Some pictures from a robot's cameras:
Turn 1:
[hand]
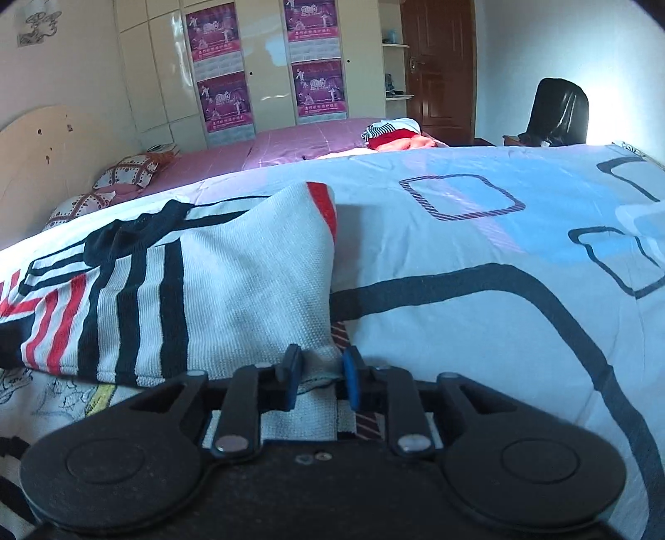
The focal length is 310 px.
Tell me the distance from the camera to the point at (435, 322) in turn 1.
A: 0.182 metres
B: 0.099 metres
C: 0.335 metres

A

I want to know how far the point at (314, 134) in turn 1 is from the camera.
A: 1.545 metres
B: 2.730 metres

A

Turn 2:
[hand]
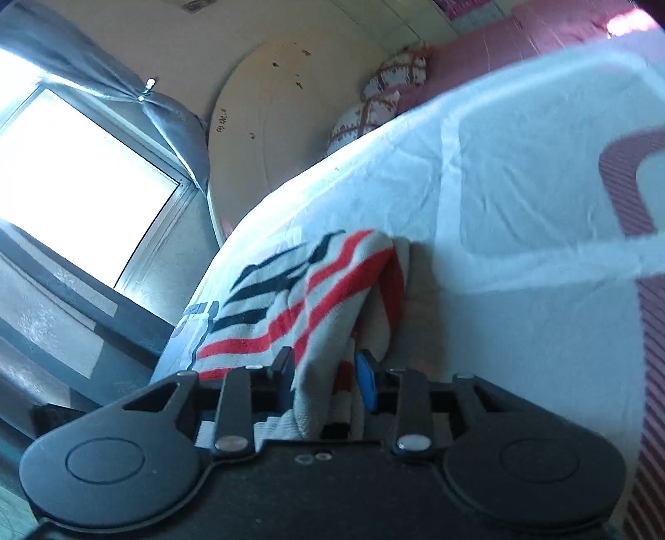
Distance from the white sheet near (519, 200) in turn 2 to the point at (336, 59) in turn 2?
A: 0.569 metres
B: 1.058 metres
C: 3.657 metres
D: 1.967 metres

D

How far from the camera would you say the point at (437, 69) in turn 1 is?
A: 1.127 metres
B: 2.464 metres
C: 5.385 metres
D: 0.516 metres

B

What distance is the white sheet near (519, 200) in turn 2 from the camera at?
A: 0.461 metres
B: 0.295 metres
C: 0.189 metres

C

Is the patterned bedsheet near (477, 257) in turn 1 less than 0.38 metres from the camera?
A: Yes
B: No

A

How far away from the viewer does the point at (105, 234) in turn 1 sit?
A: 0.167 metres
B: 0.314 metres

B

